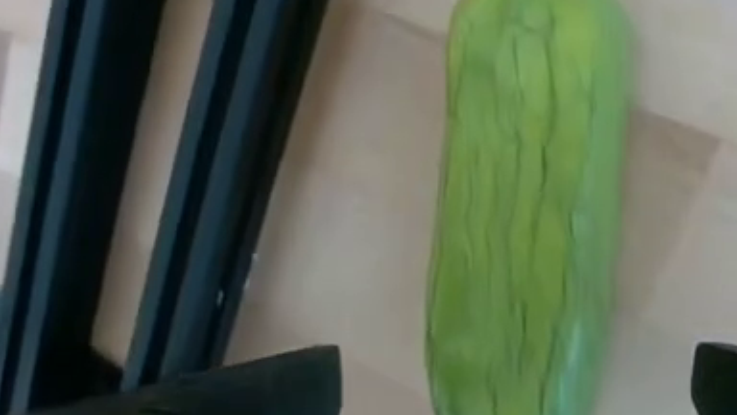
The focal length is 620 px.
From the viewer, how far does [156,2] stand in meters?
0.201

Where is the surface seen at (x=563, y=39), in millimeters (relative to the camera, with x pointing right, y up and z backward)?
(38, 32, -120)

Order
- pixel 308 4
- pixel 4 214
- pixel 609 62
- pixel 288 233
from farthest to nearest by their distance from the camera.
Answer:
1. pixel 4 214
2. pixel 288 233
3. pixel 308 4
4. pixel 609 62

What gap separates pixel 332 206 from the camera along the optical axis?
18.8 cm

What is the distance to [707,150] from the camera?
139 millimetres

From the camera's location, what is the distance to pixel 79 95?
0.199m

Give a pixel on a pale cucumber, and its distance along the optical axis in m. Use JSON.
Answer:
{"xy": [526, 367], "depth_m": 0.130}

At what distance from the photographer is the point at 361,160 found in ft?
0.600

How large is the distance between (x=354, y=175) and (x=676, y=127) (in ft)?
0.290

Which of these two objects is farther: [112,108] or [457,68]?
[112,108]

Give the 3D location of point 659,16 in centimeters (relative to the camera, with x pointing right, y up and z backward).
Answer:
(6.9, 4.5, -14.4)

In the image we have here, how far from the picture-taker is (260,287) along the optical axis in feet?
0.662

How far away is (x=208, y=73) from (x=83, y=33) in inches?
1.79

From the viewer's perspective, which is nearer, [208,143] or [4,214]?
[208,143]

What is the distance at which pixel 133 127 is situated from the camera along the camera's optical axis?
0.687 ft

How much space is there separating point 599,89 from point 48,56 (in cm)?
16.3

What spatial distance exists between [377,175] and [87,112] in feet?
0.295

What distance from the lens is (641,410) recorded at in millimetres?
147
